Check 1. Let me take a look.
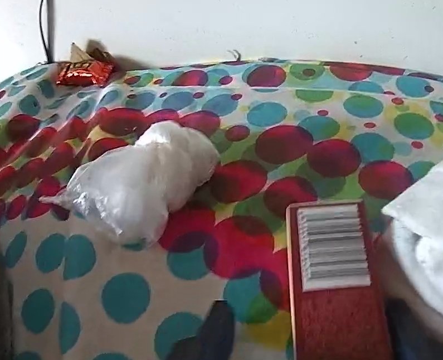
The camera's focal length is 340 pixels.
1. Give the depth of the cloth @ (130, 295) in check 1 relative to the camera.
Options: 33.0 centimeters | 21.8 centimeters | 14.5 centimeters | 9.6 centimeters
14.5 centimeters
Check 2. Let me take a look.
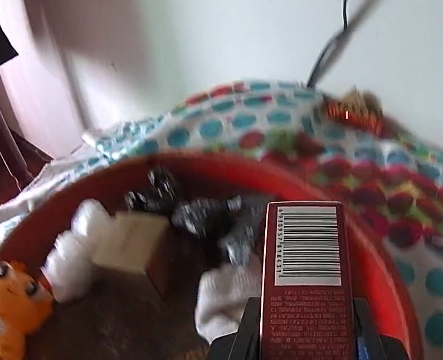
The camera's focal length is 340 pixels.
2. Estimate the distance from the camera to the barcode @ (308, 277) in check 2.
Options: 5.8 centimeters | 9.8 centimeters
9.8 centimeters
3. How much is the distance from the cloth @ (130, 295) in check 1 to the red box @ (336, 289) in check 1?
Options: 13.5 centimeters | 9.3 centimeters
9.3 centimeters
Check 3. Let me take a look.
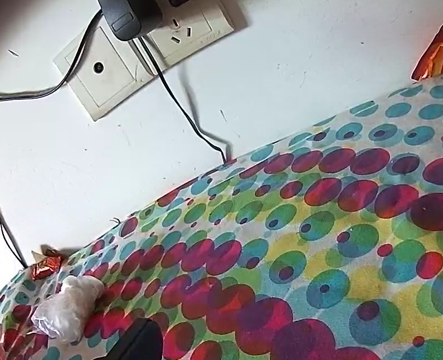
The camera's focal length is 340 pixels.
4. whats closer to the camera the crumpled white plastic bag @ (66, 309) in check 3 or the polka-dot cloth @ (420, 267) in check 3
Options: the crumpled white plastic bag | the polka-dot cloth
the polka-dot cloth
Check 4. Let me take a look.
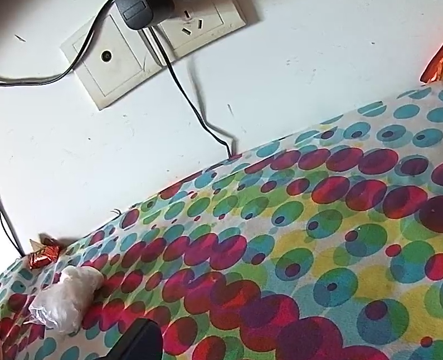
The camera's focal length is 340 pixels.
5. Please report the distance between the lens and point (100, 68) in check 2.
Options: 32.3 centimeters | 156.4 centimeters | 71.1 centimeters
71.1 centimeters
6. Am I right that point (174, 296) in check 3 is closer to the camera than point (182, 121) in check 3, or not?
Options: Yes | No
Yes
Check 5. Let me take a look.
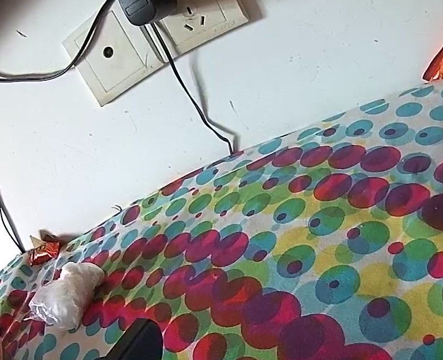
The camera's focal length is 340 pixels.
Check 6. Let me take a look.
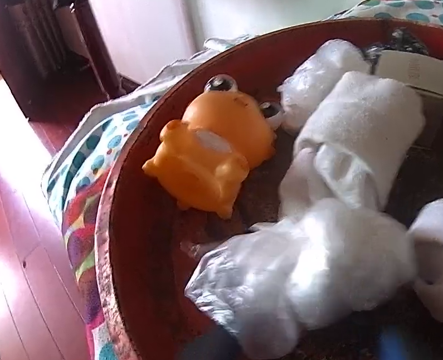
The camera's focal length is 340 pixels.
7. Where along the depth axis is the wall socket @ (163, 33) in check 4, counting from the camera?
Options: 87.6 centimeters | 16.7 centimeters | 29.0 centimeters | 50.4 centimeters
29.0 centimeters
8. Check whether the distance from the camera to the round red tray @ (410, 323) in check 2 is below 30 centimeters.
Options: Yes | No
Yes
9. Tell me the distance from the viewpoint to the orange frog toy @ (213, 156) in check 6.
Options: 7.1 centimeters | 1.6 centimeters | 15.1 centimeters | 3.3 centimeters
15.1 centimeters
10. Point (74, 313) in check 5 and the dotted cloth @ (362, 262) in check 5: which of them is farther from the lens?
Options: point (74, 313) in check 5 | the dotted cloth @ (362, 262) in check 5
point (74, 313) in check 5
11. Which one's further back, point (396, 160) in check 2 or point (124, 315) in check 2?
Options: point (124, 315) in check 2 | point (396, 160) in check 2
point (396, 160) in check 2
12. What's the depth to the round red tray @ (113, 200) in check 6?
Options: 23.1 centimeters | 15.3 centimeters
15.3 centimeters
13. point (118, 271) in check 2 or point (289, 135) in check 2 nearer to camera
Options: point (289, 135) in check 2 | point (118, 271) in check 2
point (118, 271) in check 2
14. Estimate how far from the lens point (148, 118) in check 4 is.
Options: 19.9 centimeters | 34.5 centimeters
34.5 centimeters
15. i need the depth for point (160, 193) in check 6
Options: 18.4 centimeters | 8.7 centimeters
18.4 centimeters
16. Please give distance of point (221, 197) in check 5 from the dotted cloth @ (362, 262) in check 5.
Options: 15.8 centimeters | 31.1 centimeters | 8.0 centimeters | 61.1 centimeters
15.8 centimeters
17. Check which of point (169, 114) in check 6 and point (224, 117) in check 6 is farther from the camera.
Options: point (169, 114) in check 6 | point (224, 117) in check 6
point (169, 114) in check 6
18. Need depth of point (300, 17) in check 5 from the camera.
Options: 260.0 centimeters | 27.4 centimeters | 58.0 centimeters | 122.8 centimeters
27.4 centimeters
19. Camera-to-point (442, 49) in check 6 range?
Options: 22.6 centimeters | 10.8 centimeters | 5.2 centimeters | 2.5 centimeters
22.6 centimeters
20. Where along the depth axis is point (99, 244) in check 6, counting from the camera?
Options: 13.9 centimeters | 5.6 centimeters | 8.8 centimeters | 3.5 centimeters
13.9 centimeters
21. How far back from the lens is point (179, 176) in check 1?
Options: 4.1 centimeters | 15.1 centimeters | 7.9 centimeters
15.1 centimeters
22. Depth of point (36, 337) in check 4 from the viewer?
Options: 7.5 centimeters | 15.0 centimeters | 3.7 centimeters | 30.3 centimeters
30.3 centimeters
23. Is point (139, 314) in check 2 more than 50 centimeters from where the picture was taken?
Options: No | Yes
No
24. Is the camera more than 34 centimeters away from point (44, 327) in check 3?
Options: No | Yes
No
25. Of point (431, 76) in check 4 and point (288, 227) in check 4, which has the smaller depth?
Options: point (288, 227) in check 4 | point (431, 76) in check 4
point (288, 227) in check 4
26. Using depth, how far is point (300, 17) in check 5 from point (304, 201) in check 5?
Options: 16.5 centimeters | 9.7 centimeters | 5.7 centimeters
16.5 centimeters
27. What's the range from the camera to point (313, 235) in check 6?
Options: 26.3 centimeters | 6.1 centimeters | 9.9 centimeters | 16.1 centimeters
9.9 centimeters
